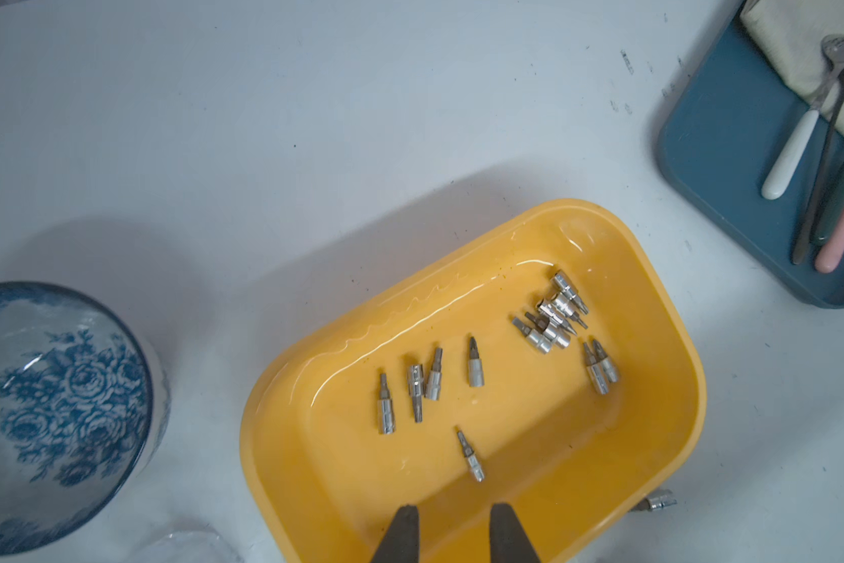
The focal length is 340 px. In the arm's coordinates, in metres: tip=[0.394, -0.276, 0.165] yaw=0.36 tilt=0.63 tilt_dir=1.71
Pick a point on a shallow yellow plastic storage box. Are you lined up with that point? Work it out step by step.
Shallow yellow plastic storage box: at (576, 452)
Going straight down, the gripper lands at: (392, 420)
Gap right in the picture ≈ 0.129 m
Gap up in the picture ≈ -0.023 m
Picture right, in the arm's axes = (cos(yaw), sin(yaw)) = (cos(0.36), sin(0.36)) = (0.936, 0.352)
Picture up, in the arm's axes = (-sin(yaw), cos(yaw)) = (-0.352, 0.936)
Move = gap right × picture right + gap up × picture up = 0.129 × (0.936, 0.352) + (-0.023) × (-0.352, 0.936) = (0.129, 0.024) m
Goal = tip + move = (0.394, -0.276) + (0.129, 0.024) = (0.523, -0.252) m
Distance to move = √(0.129² + 0.024²) = 0.131 m
Lined up (within 0.02 m)? 0.131 ≥ 0.02, so no
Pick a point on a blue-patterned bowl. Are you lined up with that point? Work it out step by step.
Blue-patterned bowl: at (47, 399)
Going straight down, the gripper lands at: (392, 420)
Gap right in the picture ≈ -0.198 m
Gap up in the picture ≈ 0.018 m
Picture right, in the arm's axes = (cos(yaw), sin(yaw)) = (cos(0.36), sin(0.36)) = (0.936, 0.352)
Picture up, in the arm's axes = (-sin(yaw), cos(yaw)) = (-0.352, 0.936)
Move = gap right × picture right + gap up × picture up = -0.198 × (0.936, 0.352) + 0.018 × (-0.352, 0.936) = (-0.192, -0.053) m
Goal = tip + move = (0.394, -0.276) + (-0.192, -0.053) = (0.202, -0.329) m
Distance to move = √((-0.192)² + (-0.053)²) = 0.199 m
Lined up (within 0.02 m)? 0.199 ≥ 0.02, so no
